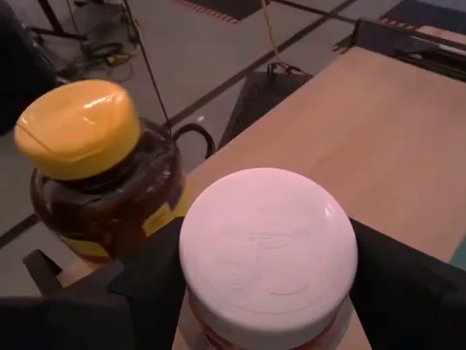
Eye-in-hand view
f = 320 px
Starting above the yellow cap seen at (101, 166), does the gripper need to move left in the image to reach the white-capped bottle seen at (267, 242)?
no
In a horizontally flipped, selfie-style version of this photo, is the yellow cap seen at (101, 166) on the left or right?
right
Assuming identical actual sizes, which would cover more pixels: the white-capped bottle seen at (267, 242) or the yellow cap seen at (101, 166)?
the white-capped bottle
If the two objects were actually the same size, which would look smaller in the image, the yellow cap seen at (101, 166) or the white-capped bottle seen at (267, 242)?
the yellow cap
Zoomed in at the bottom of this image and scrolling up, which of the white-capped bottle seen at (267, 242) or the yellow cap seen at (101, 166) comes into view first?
the white-capped bottle
